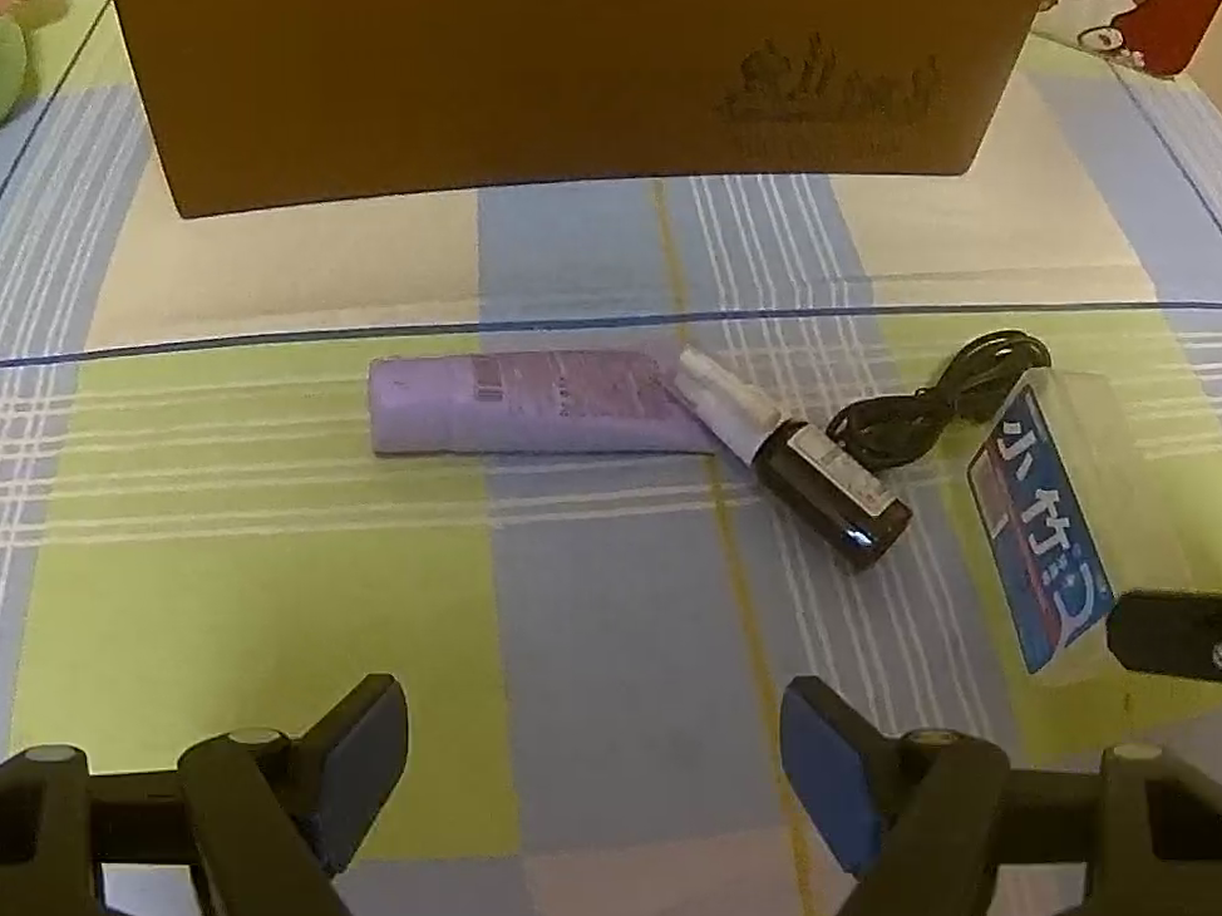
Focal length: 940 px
distance from the brown cardboard box at column 323, row 39 to the small dark spray bottle at column 791, row 458 is roughly 0.206 m
The estimated length of the purple tube is 0.096 m.
From where the picture was taken, the small dark spray bottle is about 0.274 m away.
The distance between the camera and the purple tube comes out to 0.282 m.
